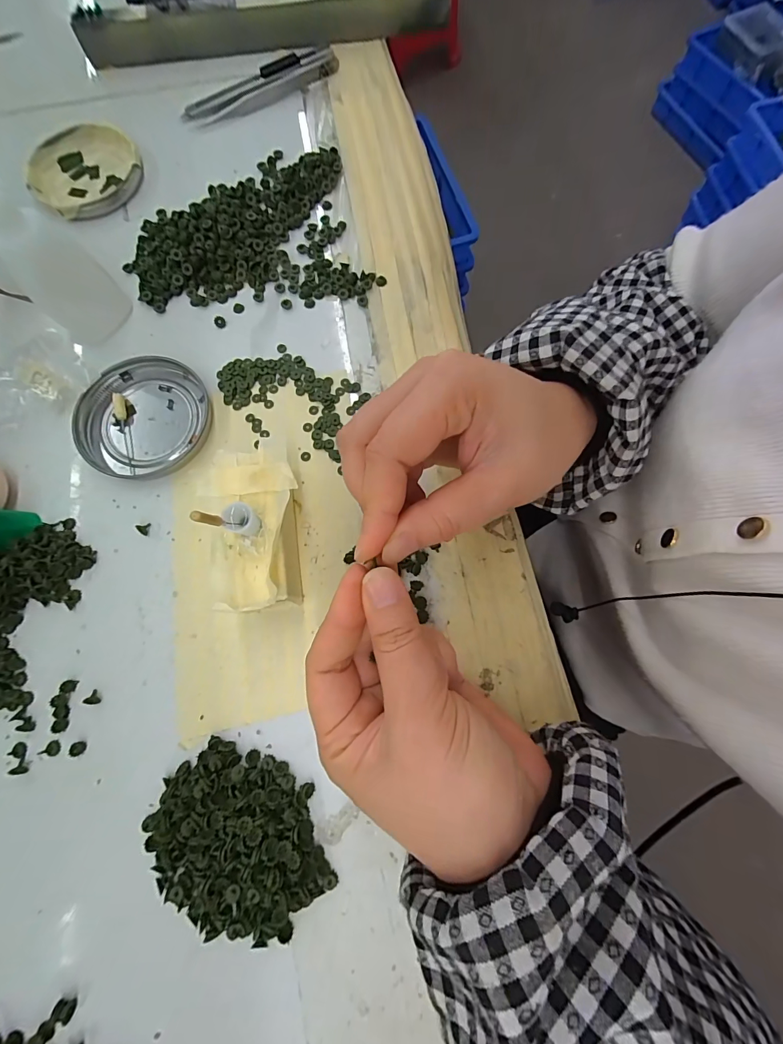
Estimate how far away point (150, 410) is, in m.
0.23
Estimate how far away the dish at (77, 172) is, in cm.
28.8
